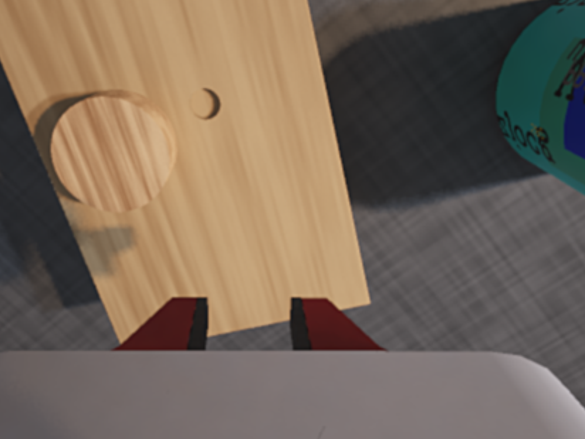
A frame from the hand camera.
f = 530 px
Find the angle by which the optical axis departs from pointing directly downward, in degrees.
23
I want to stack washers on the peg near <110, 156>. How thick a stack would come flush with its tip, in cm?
1.5
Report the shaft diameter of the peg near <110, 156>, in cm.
3.8
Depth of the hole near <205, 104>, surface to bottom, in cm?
0.3
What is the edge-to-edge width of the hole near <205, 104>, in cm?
1.1
